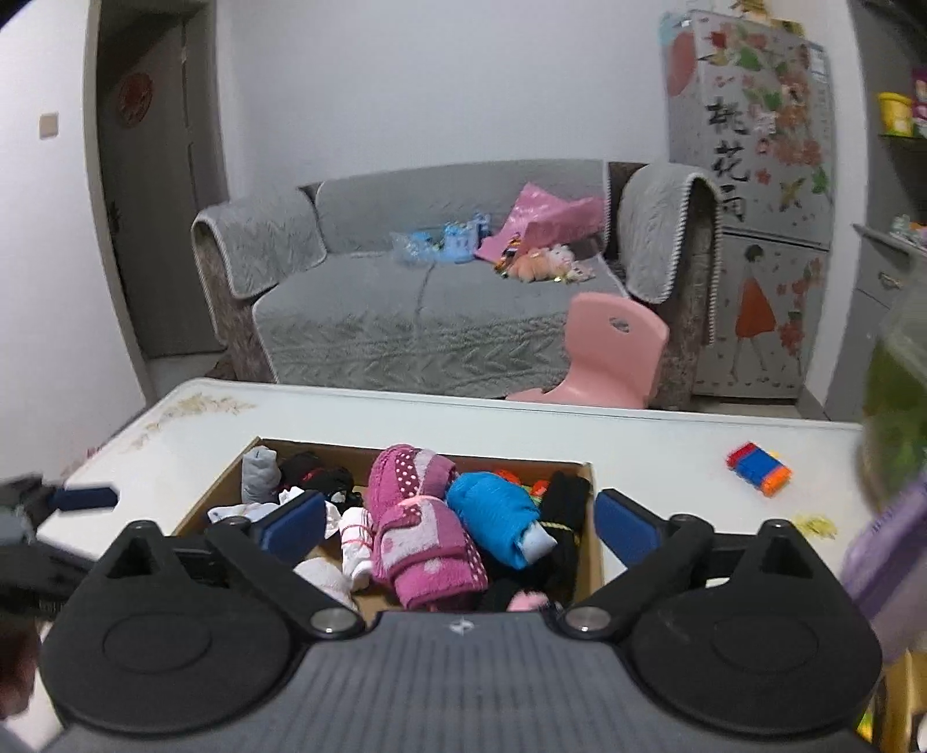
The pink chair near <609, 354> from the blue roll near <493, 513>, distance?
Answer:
Around 69.0 cm, point to point.
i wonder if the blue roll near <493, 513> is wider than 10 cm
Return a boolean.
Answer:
false
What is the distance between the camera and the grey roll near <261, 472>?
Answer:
The grey roll near <261, 472> sits about 33.9 cm away.
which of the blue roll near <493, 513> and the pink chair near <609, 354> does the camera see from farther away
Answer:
the pink chair
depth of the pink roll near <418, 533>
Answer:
The pink roll near <418, 533> sits about 26.6 cm away.
